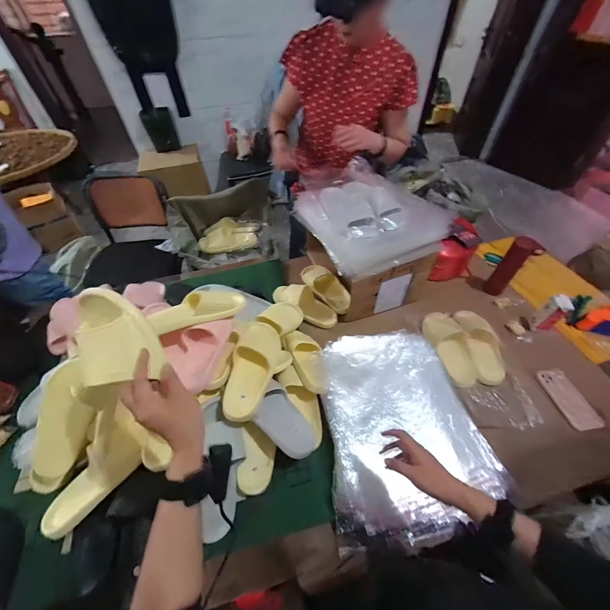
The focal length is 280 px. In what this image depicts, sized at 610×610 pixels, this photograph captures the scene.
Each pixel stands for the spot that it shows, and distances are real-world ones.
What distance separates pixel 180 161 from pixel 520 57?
2486 mm

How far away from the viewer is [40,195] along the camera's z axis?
1.893 m

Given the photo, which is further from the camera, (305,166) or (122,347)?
(305,166)

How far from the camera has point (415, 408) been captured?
0.680 meters

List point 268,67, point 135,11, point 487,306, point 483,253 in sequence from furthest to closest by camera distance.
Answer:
point 268,67
point 135,11
point 483,253
point 487,306

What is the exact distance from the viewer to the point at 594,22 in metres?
1.559

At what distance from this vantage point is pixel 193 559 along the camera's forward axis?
0.315 meters

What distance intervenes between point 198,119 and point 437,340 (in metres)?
2.118

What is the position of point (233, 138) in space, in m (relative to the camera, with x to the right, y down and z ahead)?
(-0.524, -1.223, 2.037)

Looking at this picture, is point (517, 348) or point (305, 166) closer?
point (517, 348)

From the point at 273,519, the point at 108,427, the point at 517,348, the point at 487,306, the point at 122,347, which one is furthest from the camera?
the point at 487,306

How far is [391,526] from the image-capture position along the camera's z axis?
0.543 metres

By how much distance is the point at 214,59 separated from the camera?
174.8 cm

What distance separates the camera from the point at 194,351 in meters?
0.689

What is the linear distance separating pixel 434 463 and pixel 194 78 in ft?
7.734

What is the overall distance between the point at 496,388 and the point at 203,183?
6.347ft

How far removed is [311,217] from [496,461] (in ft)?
2.473

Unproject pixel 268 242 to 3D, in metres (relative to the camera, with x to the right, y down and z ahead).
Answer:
(-0.161, -0.277, 1.228)

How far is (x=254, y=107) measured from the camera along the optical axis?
6.403ft

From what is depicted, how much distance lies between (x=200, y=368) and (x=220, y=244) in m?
0.665

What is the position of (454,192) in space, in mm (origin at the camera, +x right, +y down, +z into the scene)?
(695, -522, 1293)

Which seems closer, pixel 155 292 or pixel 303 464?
pixel 303 464

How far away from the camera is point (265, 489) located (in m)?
0.626
